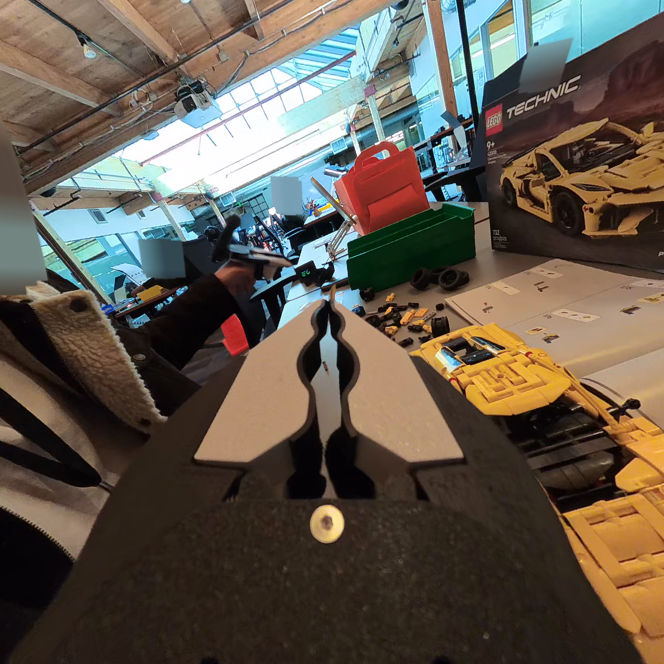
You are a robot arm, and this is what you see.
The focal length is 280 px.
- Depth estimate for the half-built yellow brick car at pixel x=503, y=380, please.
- ~0.216 metres
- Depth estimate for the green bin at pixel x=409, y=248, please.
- ~0.604 metres
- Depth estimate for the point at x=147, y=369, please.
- ~0.348 metres
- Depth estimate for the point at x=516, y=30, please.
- ~4.263 metres
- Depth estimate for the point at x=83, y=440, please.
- ~0.261 metres
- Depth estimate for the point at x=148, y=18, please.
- ~3.085 metres
